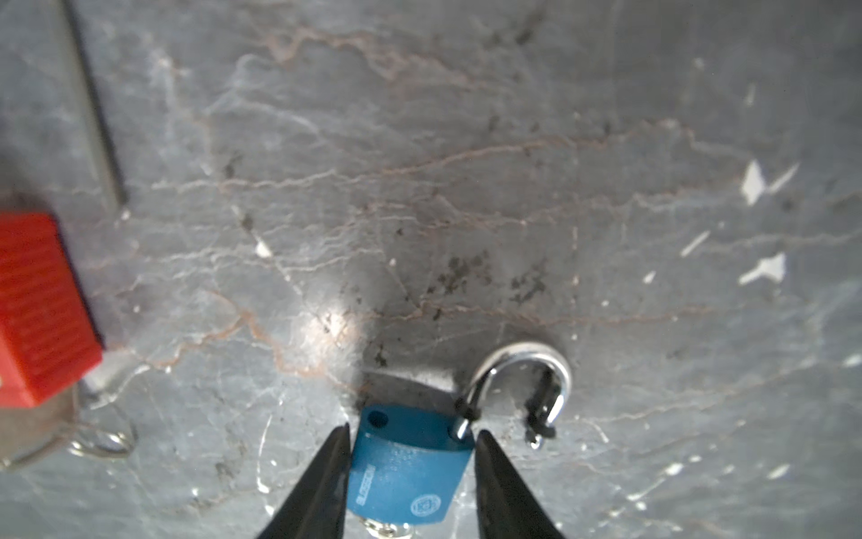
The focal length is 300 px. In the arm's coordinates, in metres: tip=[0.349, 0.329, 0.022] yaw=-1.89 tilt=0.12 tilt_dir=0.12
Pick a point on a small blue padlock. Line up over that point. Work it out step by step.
Small blue padlock: at (405, 466)
Going straight down, the gripper lands at: (408, 442)
Offset right in the picture ≈ 0.000 m
Offset up in the picture ≈ 0.000 m
Picture right, in the arm's axes = (cos(yaw), sin(yaw)) = (cos(-1.89), sin(-1.89)) = (-0.314, -0.949)
Picture up, in the arm's axes = (-sin(yaw), cos(yaw)) = (0.949, -0.314)
Move = offset right · picture right + offset up · picture up = 0.000 · (-0.314, -0.949) + 0.000 · (0.949, -0.314) = (0.000, 0.000) m
New position = tip + move = (0.349, 0.329) + (0.000, 0.000) = (0.349, 0.329) m
Distance to move = √(0.000² + 0.000²) = 0.000 m
Already lined up (within 0.02 m)? 0.000 < 0.02, so yes
